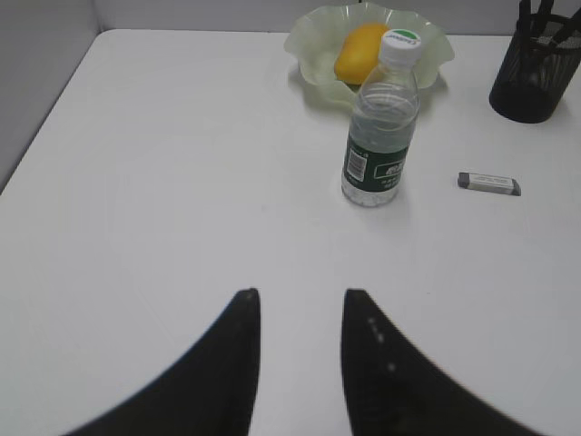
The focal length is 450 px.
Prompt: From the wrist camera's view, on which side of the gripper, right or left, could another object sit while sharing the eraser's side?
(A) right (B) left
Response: (A)

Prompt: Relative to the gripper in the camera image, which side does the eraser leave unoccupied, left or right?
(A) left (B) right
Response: (A)

